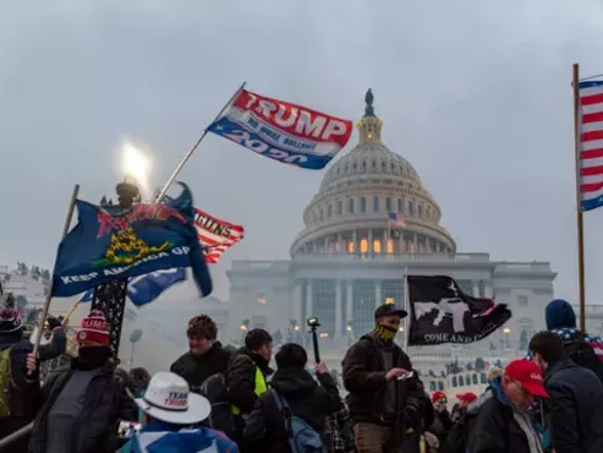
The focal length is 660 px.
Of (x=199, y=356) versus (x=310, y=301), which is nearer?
(x=199, y=356)

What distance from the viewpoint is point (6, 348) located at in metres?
5.79

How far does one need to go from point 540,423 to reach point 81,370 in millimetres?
3218

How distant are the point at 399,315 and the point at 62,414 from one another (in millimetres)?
2749

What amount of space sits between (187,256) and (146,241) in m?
0.45

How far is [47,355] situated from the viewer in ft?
17.4

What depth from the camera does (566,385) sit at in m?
4.23

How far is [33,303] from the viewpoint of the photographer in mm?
54104

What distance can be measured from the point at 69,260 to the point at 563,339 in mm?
4474

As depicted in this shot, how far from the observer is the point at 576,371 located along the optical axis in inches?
170

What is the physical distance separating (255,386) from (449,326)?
660cm

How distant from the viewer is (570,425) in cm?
415

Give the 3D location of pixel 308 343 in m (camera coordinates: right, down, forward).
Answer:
(0.63, 9.84, 55.30)

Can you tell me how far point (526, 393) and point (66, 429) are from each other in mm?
2784

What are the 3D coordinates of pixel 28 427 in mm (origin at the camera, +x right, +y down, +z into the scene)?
(-1948, 1439, 4774)

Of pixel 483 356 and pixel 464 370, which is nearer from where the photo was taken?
pixel 464 370

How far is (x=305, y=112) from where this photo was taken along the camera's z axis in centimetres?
1089

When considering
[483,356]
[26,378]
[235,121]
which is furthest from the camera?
[483,356]

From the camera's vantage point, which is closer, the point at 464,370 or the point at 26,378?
the point at 26,378

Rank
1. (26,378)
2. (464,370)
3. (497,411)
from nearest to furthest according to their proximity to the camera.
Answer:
(497,411), (26,378), (464,370)

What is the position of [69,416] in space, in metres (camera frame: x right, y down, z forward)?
(-1.43, 1.17, 4.11)

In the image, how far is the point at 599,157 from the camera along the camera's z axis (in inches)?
317

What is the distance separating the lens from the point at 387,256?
75786 millimetres
